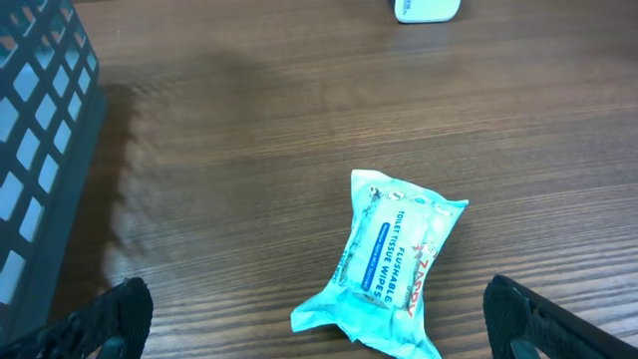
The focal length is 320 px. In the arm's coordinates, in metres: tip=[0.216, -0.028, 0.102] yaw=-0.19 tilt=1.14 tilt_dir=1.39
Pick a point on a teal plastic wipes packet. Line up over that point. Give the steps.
Teal plastic wipes packet: at (369, 300)
Where the gripper would land: below the image
Error right in the image ≈ 0.026 m
Error up in the image ≈ 0.024 m
Image right, in the arm's axes = (cos(yaw), sin(yaw)) = (cos(-0.19), sin(-0.19)) = (0.982, -0.189)
Image up, in the arm's axes = (-sin(yaw), cos(yaw)) = (0.189, 0.982)
Move = error right * image right + error up * image up = 0.026 * (0.982, -0.189) + 0.024 * (0.189, 0.982) = (0.030, 0.019) m
New position = tip + move = (0.216, -0.028) + (0.030, 0.019) = (0.246, -0.009) m
Distance to move = sqrt(0.030^2 + 0.019^2) = 0.036 m
Lined up to begin with (within 0.02 m)? 0.036 >= 0.02, so no
